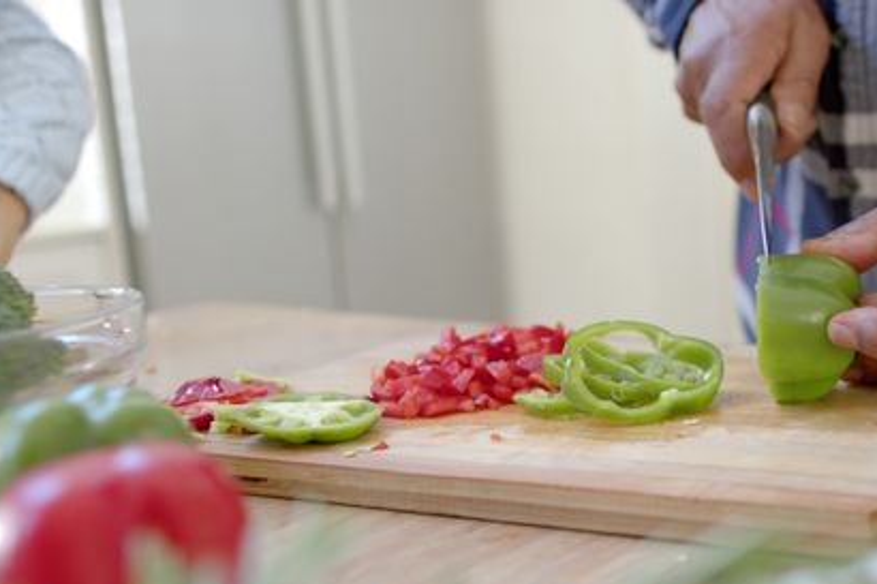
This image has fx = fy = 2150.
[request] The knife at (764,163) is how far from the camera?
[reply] 1.119 metres
